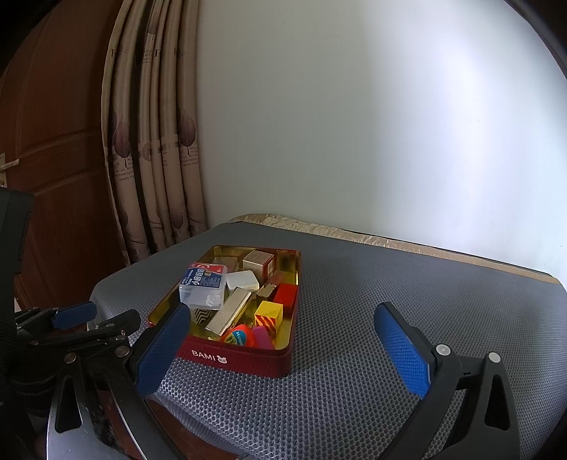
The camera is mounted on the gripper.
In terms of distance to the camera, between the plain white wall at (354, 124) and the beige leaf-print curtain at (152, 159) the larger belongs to the beige leaf-print curtain.
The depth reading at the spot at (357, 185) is 22 inches.
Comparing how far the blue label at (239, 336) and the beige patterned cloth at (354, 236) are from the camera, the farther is the beige patterned cloth.
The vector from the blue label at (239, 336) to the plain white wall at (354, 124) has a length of 22 inches.
